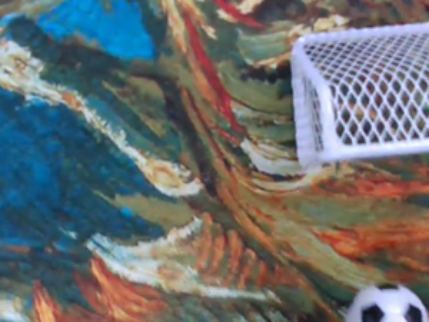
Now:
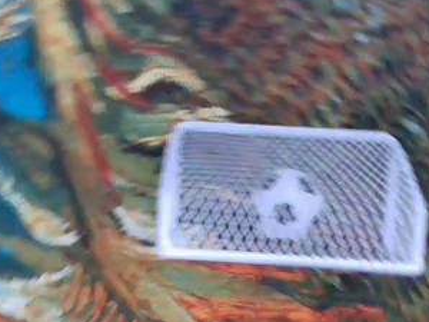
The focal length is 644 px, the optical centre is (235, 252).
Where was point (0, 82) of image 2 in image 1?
[99, 26]
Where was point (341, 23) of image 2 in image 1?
out of view
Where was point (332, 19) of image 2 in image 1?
out of view
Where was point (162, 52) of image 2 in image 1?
out of view
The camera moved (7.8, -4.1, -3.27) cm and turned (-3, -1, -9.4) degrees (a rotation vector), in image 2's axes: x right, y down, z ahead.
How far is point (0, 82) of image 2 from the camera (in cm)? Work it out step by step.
Match in image 1: (99, 26)
Lens distortion: small
Corrected for the turn = (99, 26) rotated by (3, 1, 9.4) degrees = (150, -31)
Parallax in x = 150 - 0 = 150 px
Pixels from centre = 150 - 235 = -85 px
Depth = (focal length * move right - pixels from centre * move ahead) / parallax = (644 * 7.8 - (-85) * (-3.27)) / 150 = (5023.2 - 277.95) / 150 = 4745.25 / 150 = 31.6 cm
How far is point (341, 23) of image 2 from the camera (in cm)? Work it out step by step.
Match in image 1: out of view, so can't triangulate
Estimated depth: about 31.7 cm
